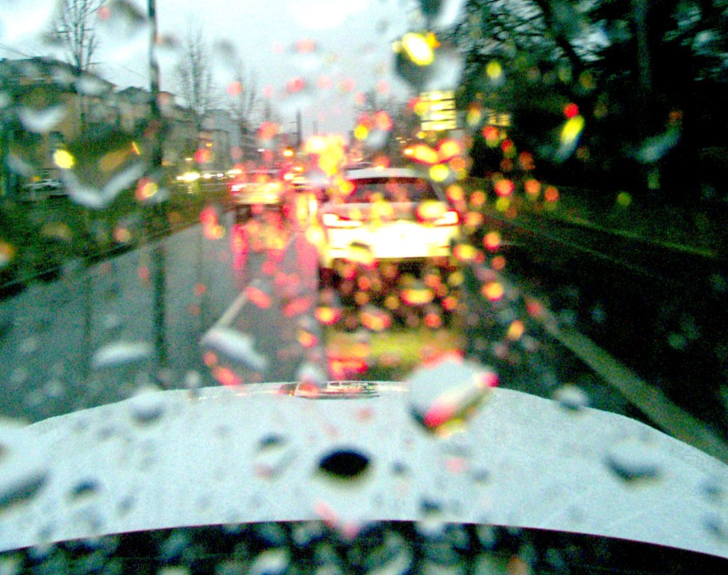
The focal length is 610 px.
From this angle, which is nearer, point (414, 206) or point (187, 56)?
point (414, 206)

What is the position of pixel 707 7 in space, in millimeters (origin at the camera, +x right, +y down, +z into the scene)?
(5285, -4232, 9052)

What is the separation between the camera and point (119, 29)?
1228cm

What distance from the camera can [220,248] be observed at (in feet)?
36.1

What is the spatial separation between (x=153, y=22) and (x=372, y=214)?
13.3 m

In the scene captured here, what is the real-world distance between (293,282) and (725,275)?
5.25 meters

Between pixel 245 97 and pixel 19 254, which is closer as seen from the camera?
pixel 19 254

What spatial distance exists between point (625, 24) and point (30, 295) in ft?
41.3

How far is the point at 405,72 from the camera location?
33.0 metres

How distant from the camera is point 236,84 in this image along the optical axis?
32119mm

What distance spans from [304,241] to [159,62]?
12838 millimetres

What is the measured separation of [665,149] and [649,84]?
2009 millimetres

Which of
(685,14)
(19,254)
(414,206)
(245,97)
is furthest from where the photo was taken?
(245,97)

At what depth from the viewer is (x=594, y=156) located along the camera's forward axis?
15.7 meters

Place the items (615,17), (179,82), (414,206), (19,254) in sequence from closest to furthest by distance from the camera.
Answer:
1. (414,206)
2. (19,254)
3. (615,17)
4. (179,82)

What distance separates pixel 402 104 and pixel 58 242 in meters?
32.1

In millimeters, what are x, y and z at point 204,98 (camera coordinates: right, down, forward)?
(-6005, -6871, 21319)

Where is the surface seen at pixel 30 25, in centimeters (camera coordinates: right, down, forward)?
(-718, -544, 1169)

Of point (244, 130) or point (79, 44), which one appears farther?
point (244, 130)

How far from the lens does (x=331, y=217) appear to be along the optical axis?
23.9 ft

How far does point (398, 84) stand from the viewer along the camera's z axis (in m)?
33.3

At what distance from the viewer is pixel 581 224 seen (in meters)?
12.8

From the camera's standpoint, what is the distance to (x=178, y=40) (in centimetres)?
2186
